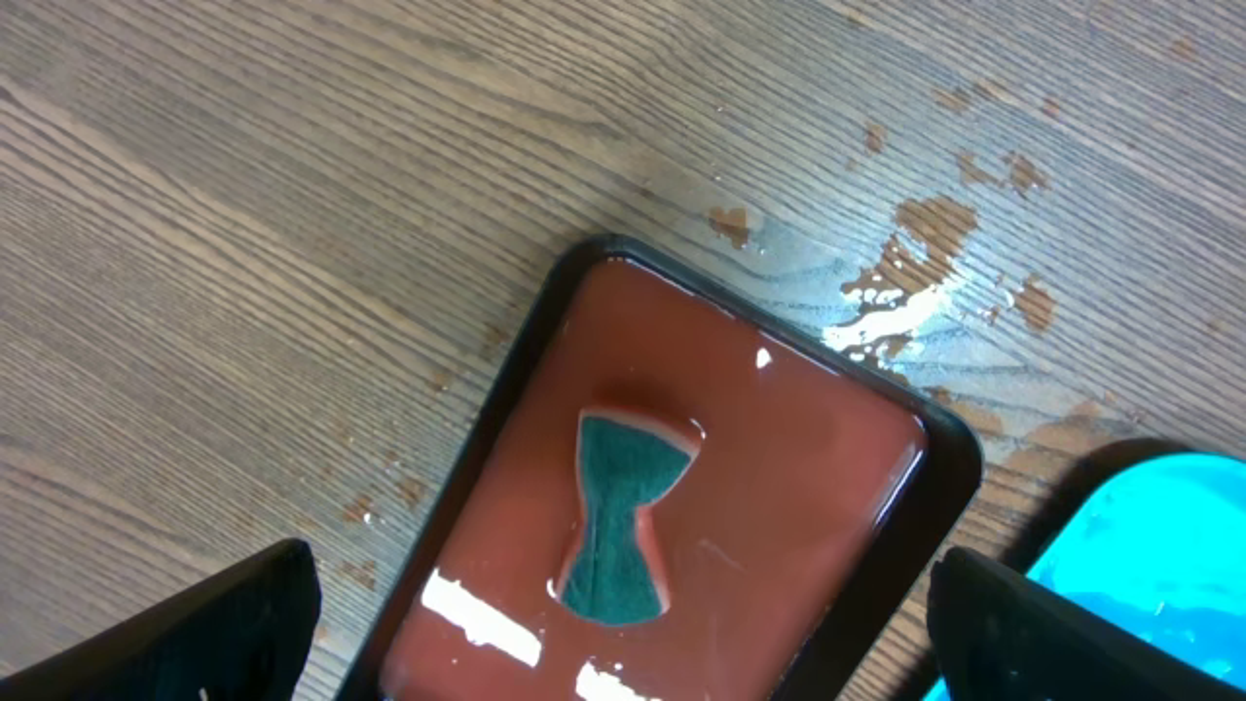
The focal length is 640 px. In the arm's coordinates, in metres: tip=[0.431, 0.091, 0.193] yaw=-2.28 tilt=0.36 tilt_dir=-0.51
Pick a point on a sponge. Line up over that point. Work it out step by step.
Sponge: at (637, 448)
Spot straight below the gripper: (655, 384)
Gap right in the picture ≈ -0.007 m
Gap up in the picture ≈ -0.023 m
Picture right, in the arm's axes = (cos(yaw), sin(yaw)) = (cos(-2.28), sin(-2.28)) = (-0.651, -0.759)
Picture up, in the arm's axes = (-sin(yaw), cos(yaw)) = (0.759, -0.651)
Move = gap right × picture right + gap up × picture up = -0.007 × (-0.651, -0.759) + (-0.023) × (0.759, -0.651) = (-0.013, 0.020) m
New position = tip + move = (0.431, 0.091) + (-0.013, 0.020) = (0.418, 0.111) m
Distance to move = √((-0.013)² + 0.020²) = 0.024 m
Already lined up (within 0.02 m)? 0.024 ≥ 0.02, so no
